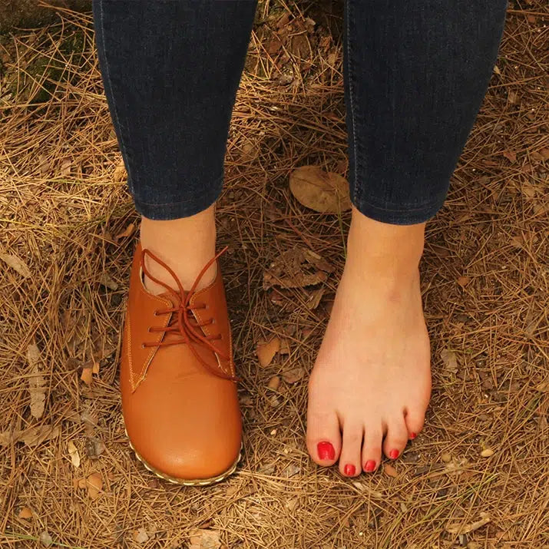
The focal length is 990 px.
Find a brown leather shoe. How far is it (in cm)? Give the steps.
Location: (180, 379)
Edges: (150, 253), (194, 483)
Span in pixels = √((194 − 150)² + (483 − 253)²) = 234 px
Physical span ≈ 18.8 cm
Depth = focal length × physical span / span in pixels = 990 × 18.8 / 234 = 79.5 cm
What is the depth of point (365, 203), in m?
0.705
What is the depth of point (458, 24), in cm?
62.2
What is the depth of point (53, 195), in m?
0.904
